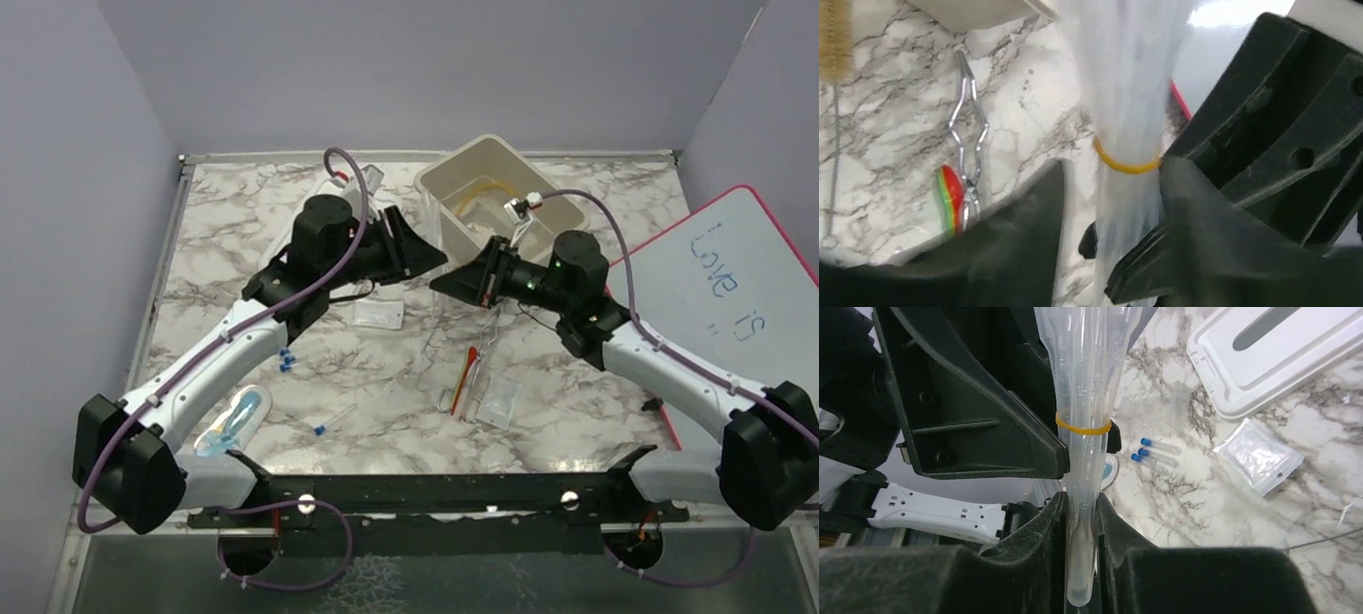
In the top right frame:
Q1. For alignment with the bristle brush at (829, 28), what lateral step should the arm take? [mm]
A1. Left: 207 mm

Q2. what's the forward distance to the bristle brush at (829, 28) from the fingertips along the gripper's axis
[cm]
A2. 16.7 cm

